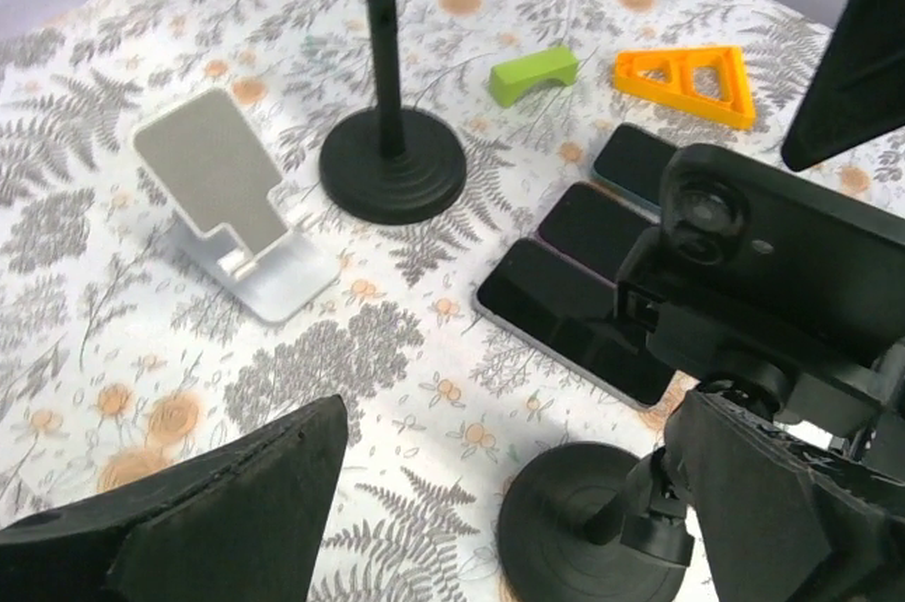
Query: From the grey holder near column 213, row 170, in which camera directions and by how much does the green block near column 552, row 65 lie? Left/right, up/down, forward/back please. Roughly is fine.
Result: 20 cm right; 14 cm up; 17 cm forward
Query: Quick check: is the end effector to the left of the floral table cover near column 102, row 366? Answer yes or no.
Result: No
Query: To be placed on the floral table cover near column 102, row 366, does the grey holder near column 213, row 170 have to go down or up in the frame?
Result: Down
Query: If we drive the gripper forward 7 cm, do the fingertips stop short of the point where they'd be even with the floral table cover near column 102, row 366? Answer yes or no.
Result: Yes
